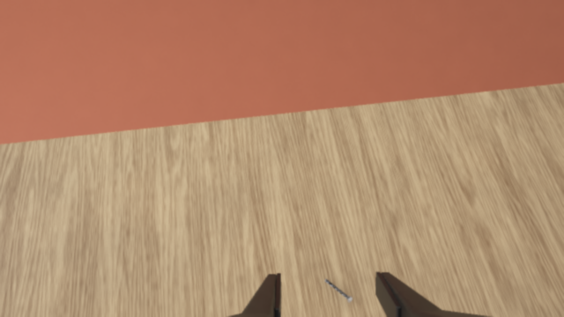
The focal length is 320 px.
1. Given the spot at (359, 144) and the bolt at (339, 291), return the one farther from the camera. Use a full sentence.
Between the spot at (359, 144) and the bolt at (339, 291), the more distant from the lens is the spot at (359, 144).
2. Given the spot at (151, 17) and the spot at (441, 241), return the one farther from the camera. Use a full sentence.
Between the spot at (151, 17) and the spot at (441, 241), the more distant from the lens is the spot at (151, 17).
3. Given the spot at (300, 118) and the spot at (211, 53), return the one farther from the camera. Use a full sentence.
Between the spot at (300, 118) and the spot at (211, 53), the more distant from the lens is the spot at (211, 53).
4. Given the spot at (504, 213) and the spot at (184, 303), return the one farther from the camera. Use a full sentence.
Between the spot at (504, 213) and the spot at (184, 303), the more distant from the lens is the spot at (504, 213).
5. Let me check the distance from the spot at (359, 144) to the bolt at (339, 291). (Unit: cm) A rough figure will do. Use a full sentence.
In the real scene, the spot at (359, 144) and the bolt at (339, 291) are separated by 14 cm, point to point.
